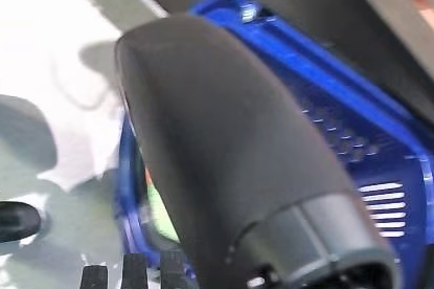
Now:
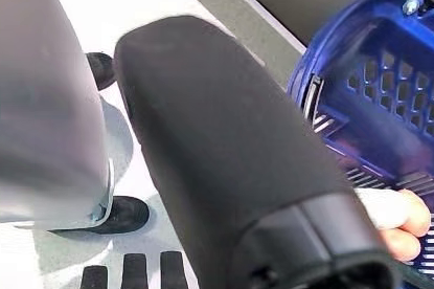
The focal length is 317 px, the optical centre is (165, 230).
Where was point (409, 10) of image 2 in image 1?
[247, 18]
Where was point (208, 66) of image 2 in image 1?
moved
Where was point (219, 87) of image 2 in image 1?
moved
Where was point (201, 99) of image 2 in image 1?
moved
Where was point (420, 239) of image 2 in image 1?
hidden
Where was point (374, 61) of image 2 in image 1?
hidden
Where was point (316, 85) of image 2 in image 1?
hidden
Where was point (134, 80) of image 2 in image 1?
on the gripper
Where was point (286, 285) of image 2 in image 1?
on the gripper
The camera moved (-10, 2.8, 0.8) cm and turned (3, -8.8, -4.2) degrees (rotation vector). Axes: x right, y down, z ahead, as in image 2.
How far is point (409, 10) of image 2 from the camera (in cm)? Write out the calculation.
In image 1: (247, 18)
Lens distortion: small
Without the rotation = (247, 18) rotated by (-3, 8.8, 4.2) degrees = (313, 39)
Parallax in x = 313 − 409 = -96 px
Pixels from centre = 313 − 165 = 148 px
Depth = (focal length × move right − pixels from centre × move ahead) / parallax = (317 × (-10) − 148 × 0.8) / (-96) = (-3170 − 118.4) / (-96) = -3288.4 / (-96) = 34.3 cm
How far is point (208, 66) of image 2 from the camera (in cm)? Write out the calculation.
In image 1: it moved, so can't triangulate
Depth ≈ 7.7 cm
